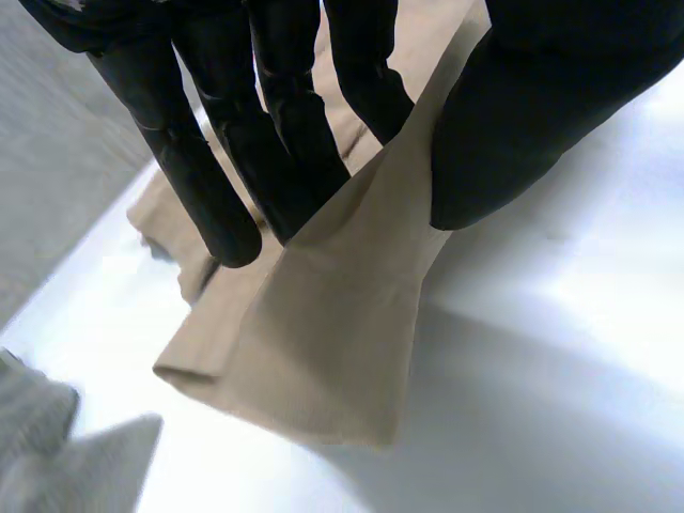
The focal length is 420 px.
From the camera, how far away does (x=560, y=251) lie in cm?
20.2

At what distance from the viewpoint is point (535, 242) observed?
211 millimetres

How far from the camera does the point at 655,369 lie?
6.20 inches

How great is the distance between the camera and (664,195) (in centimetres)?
18.7

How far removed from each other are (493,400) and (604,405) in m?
0.041

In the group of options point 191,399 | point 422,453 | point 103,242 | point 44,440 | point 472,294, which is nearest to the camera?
point 422,453

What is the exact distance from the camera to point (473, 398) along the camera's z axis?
0.183 metres

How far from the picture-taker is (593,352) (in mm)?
171

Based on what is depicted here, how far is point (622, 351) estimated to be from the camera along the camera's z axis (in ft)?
0.546

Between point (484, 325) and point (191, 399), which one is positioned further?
point (191, 399)

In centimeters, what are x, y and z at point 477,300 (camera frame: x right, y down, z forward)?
(6.7, 2.0, 20.9)

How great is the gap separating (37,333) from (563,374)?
56.2 cm

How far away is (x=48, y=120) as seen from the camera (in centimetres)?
60.2

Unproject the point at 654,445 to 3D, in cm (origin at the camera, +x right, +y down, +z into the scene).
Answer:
(10.9, 6.5, 14.5)

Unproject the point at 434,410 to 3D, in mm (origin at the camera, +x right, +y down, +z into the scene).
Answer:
(41, 67, 187)

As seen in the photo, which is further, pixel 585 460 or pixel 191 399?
pixel 191 399

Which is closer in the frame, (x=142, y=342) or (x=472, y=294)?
(x=472, y=294)

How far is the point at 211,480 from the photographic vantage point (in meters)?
0.220

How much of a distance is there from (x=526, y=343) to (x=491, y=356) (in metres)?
0.016

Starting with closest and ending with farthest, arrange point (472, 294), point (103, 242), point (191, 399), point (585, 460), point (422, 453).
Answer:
point (585, 460)
point (422, 453)
point (472, 294)
point (191, 399)
point (103, 242)

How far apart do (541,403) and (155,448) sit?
221 mm

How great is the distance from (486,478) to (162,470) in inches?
7.19

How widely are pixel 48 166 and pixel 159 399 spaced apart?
1.669 feet
